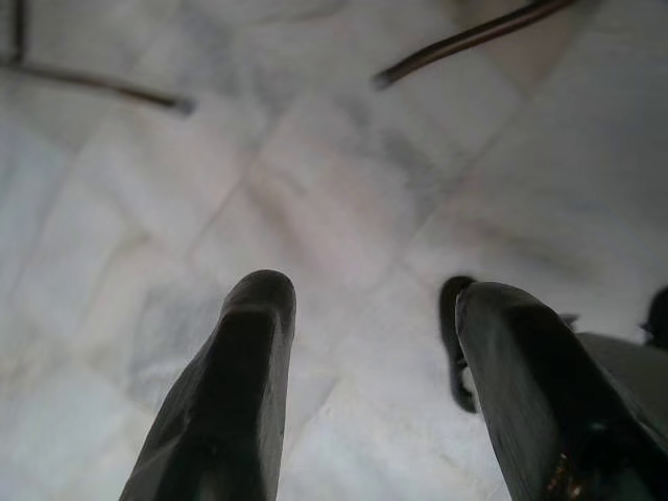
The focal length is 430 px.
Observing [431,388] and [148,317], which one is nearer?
[431,388]

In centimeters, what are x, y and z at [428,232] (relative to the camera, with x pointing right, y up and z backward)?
(13.7, 2.6, -64.6)

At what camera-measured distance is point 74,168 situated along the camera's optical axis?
2.633 feet

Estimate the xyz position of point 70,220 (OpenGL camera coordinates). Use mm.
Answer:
(-502, 54, -794)

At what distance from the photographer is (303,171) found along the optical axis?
678 mm

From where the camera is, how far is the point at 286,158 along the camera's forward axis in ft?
2.248

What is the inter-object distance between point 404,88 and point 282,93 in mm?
200

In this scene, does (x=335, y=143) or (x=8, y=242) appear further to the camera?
(x=8, y=242)

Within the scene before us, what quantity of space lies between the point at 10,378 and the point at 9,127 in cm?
48.3

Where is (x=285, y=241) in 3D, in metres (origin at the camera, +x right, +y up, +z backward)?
(-0.084, 0.012, -0.681)

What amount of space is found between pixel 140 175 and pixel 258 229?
0.859 feet

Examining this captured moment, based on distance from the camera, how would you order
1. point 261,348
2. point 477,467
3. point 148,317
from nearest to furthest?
1. point 261,348
2. point 477,467
3. point 148,317

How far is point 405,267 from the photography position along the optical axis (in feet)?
2.136

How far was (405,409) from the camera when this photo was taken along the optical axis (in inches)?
25.61

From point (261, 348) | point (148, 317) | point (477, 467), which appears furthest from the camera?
point (148, 317)

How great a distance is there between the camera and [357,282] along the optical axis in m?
0.662

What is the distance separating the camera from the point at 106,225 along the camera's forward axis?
0.774 meters

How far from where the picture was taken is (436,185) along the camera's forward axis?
644 millimetres

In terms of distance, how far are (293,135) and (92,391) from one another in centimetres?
58.2

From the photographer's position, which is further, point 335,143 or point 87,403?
point 87,403

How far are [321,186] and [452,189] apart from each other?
20.0 cm

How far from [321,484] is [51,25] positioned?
0.986m

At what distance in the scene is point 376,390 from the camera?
2.157 ft
